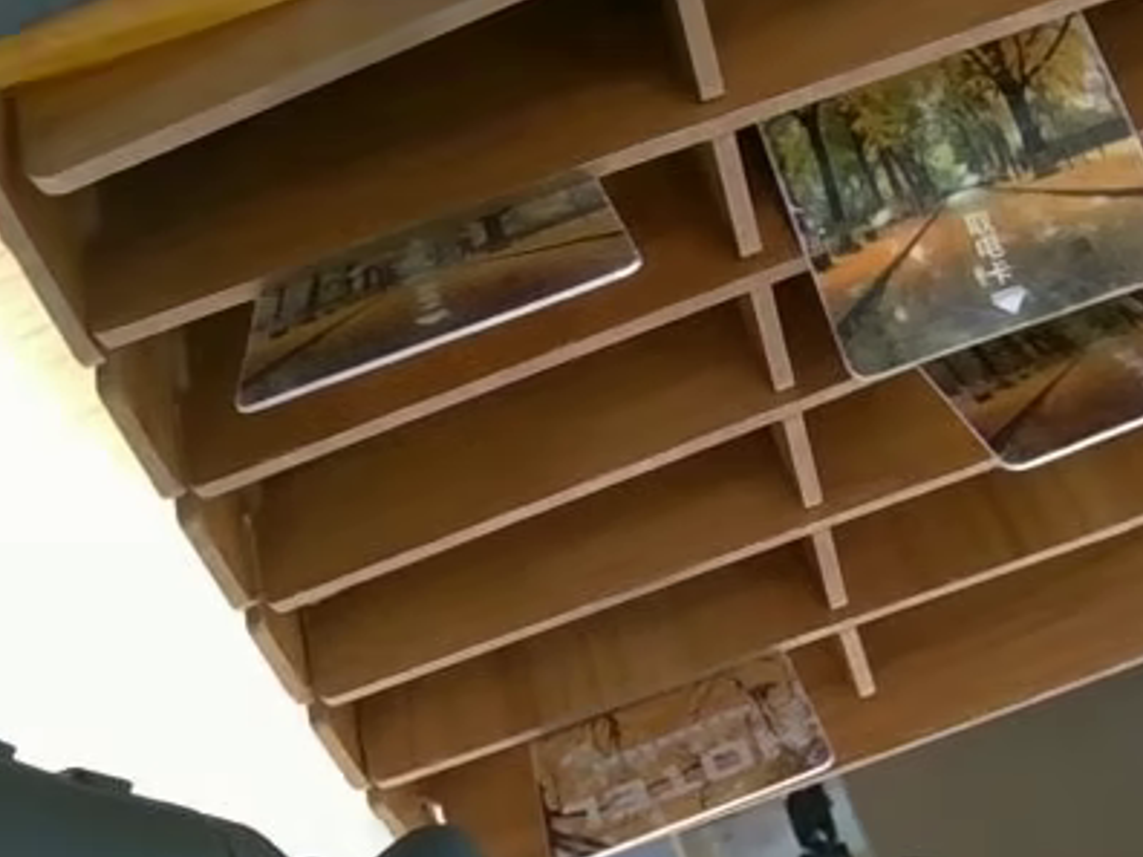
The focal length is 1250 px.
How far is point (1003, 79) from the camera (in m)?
0.20
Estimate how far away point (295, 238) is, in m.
0.19
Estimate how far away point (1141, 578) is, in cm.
26.6
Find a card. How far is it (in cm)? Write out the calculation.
Position in the image: (977, 200)
Opposite edges: (808, 255), (1138, 140)
Span in the image = √((1138 - 808)² + (255 - 140)²) = 349 px
Real span ≈ 5.5 cm
Distance = focal length × real span / span in the image = 1250 × 5.5 / 349 = 19.7 cm
